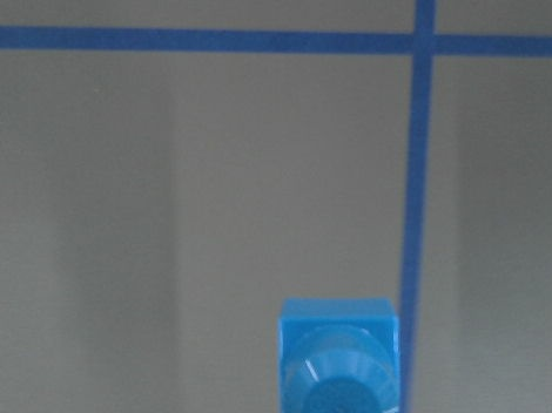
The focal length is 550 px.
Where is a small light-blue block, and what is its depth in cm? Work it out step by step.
Position in the image: (338, 343)
Edge pixels: (280, 384), (398, 384)
Apparent span = 398 − 280 = 118 px
Real span ≈ 3.3 cm
Distance = focal length × real span / apparent span = 550 × 3.3 / 118 = 15.4 cm
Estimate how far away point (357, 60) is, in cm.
26.3
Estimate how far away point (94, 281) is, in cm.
26.5
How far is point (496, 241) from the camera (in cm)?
27.9
